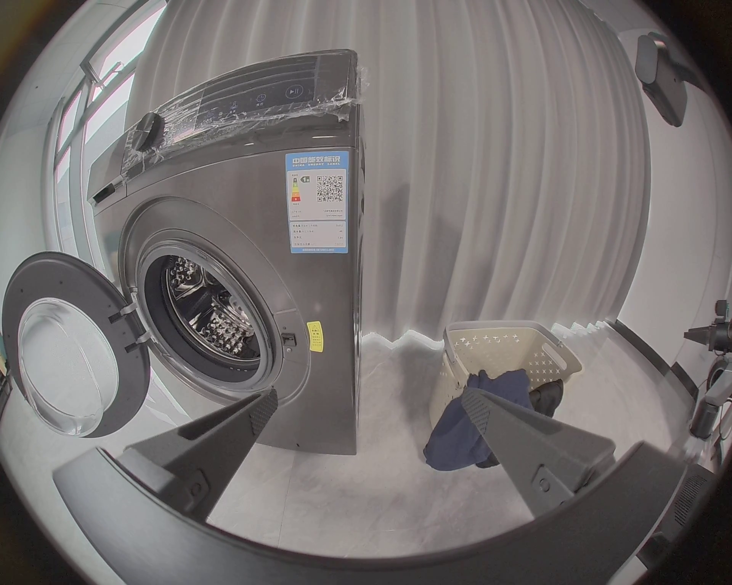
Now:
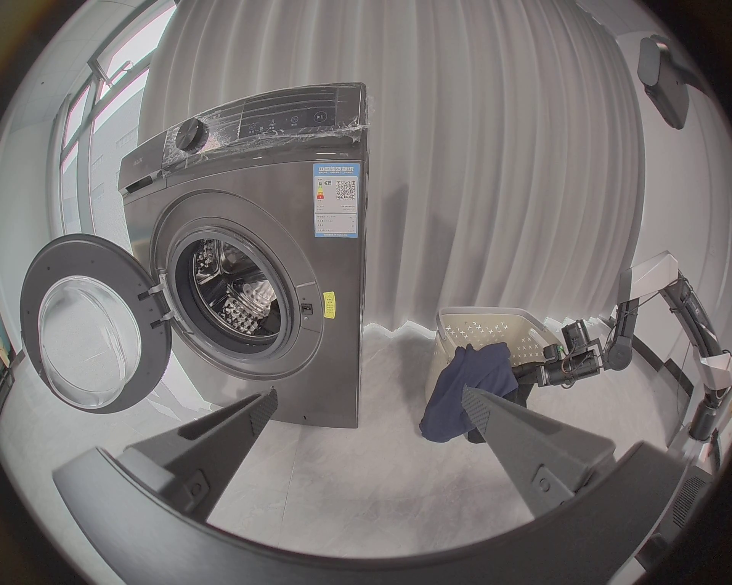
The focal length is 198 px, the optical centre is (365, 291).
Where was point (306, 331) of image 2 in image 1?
[290, 363]
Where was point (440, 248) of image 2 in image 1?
[444, 253]
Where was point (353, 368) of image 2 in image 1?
[348, 402]
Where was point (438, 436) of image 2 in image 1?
[445, 465]
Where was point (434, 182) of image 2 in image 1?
[437, 181]
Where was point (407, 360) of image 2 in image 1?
[410, 375]
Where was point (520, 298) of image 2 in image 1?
[528, 304]
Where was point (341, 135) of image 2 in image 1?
[322, 113]
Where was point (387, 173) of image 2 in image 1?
[386, 171]
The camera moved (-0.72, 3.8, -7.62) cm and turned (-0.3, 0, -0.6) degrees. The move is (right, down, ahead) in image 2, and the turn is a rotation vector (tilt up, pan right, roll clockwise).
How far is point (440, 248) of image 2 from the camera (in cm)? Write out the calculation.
Same point in image 1: (444, 253)
Lens distortion: small
Without the rotation = (444, 253) rotated by (0.3, 0, 0.6) degrees = (444, 253)
Disparity in y = 253 − 248 = 5 px, too small to triangulate
Depth ≈ 88.4 cm
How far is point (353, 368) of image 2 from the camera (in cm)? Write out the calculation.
Same point in image 1: (348, 402)
Lens distortion: too large to triangulate
Depth ≈ 42.7 cm
